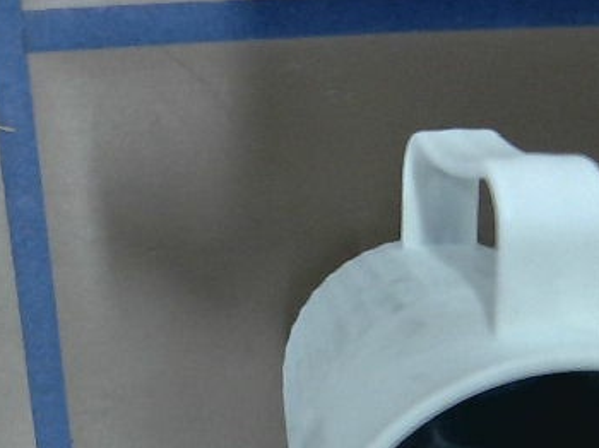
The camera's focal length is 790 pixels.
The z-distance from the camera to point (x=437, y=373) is one hundred thirty-seven millimetres.
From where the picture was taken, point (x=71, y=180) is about two hundred eight millimetres away.
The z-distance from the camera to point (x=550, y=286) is one hundred thirty-three millimetres.
